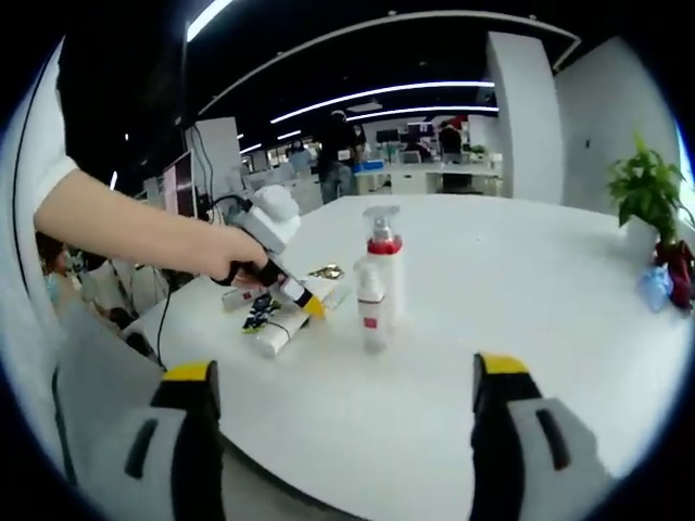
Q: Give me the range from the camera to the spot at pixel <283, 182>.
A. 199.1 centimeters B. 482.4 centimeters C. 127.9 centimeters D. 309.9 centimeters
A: D
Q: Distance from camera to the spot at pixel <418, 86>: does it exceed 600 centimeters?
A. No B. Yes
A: A
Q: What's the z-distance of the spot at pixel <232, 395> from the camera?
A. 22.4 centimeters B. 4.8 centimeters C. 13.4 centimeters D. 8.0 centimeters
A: A
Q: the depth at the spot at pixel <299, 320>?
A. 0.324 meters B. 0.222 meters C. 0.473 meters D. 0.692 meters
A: A
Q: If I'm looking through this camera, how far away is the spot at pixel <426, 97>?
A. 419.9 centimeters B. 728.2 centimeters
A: A
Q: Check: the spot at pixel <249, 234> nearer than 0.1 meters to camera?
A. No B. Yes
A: A
